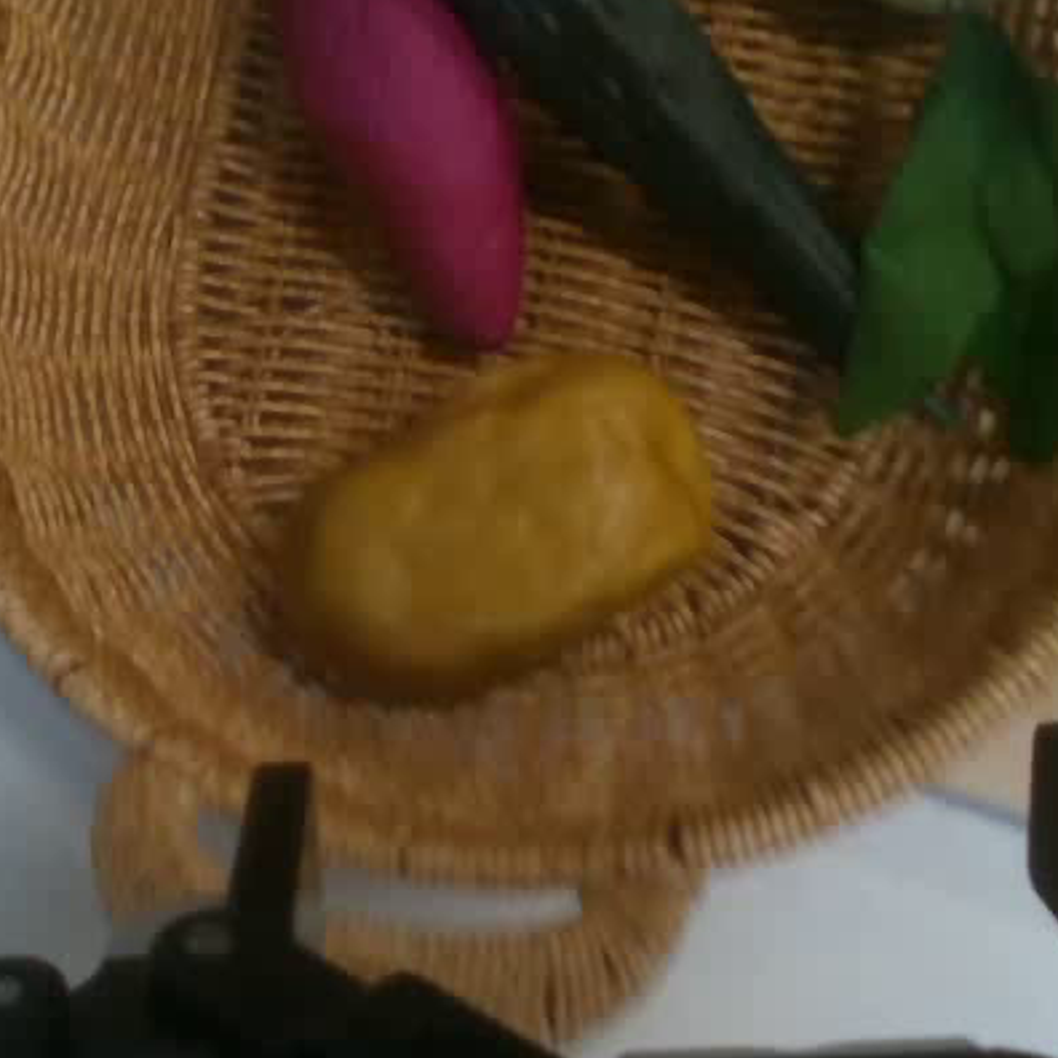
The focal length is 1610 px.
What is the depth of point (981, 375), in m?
0.34
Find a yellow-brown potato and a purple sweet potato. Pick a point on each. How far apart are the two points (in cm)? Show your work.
Yellow-brown potato: at (524, 514), depth ≈ 31.5 cm
Purple sweet potato: at (396, 86), depth ≈ 33.1 cm
Difference in the image plane ≈ 9.1 cm
Depth difference = 33.1 − 31.5 = 1.6 cm
Straight-line distance = √(difference in the image plane² + depth difference²) = √(9.1² + 1.6²) = 9.2 cm
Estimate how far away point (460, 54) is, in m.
0.34
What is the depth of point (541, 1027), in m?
0.33
